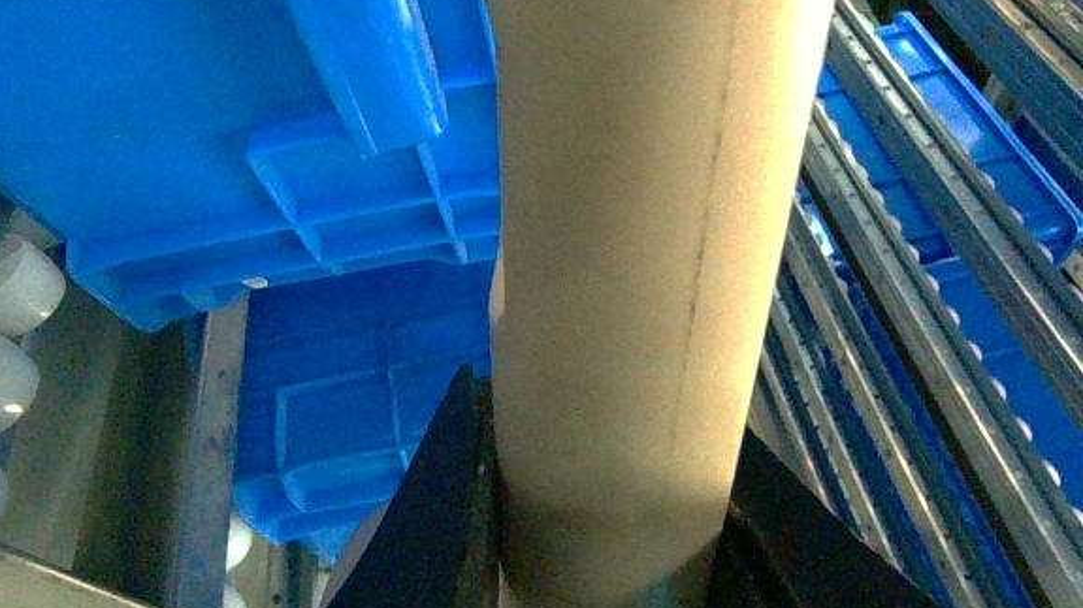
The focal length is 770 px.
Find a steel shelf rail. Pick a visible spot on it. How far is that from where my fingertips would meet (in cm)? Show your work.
Where the fingertips would meet: pixel (559, 387), depth ≈ 10.0 cm
Steel shelf rail: pixel (1027, 507), depth ≈ 54.8 cm
Forward = object depth - fingertip depth = 54.8 - 10.0 = 44.8 cm
Right of the fingertips ≈ 37.9 cm
Down from the fingertips ≈ 19.0 cm
Straight-line distance = √(forward² + right² + down²) = √(44.8² + 37.9² + 19.0²) = 61.7 cm
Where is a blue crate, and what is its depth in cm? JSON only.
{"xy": [356, 356], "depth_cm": 35.8}
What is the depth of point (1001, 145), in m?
1.071
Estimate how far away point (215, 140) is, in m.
0.215
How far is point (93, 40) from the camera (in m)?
0.183
